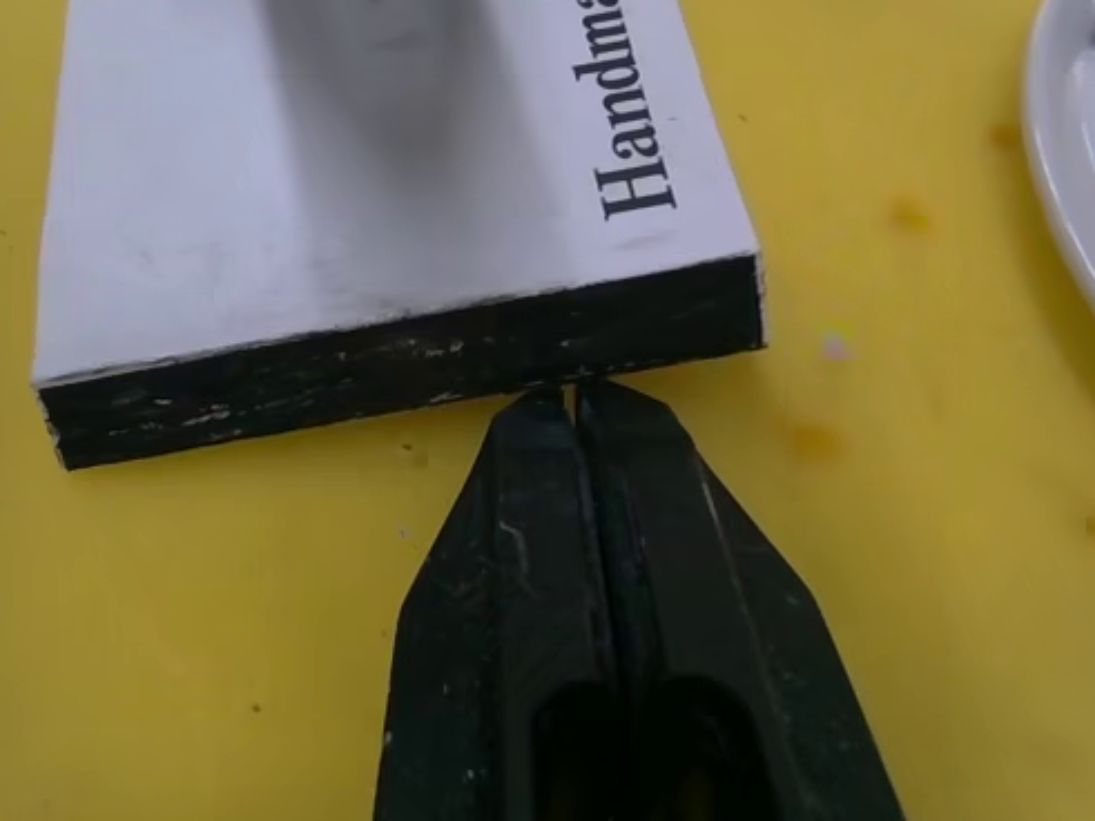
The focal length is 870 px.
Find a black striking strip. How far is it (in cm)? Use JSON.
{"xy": [413, 364], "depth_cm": 10.0}
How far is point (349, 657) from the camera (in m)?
0.095
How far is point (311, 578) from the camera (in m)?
0.098
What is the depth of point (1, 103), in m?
0.128
